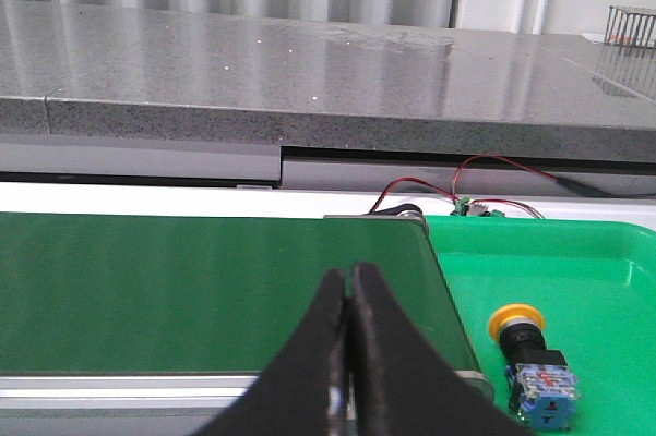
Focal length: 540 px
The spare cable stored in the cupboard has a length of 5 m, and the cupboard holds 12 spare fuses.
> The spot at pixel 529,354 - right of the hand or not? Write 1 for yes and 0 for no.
1
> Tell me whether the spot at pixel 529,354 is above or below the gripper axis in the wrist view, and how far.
Down: 16 cm.
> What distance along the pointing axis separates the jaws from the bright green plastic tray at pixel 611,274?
Around 32 cm.
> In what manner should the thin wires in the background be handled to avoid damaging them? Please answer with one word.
Gently
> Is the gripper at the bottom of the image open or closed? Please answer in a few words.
Closed, or nearly so
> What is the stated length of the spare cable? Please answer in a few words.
5 m
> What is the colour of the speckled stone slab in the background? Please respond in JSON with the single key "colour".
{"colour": "grey"}
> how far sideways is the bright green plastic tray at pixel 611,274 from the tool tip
Right: 23 cm.
